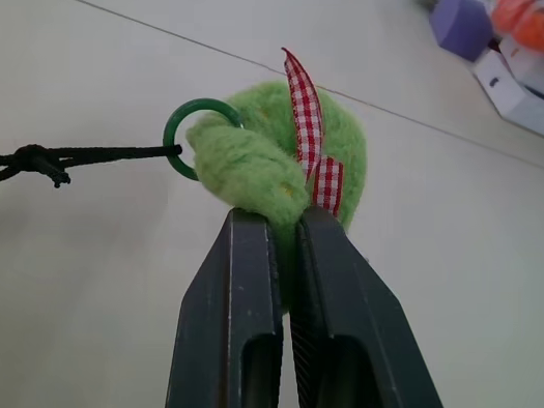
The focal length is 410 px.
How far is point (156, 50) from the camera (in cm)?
26.6
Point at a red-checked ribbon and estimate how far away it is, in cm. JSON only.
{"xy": [325, 170], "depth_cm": 10.4}
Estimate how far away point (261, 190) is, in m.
0.081
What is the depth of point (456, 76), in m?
0.441
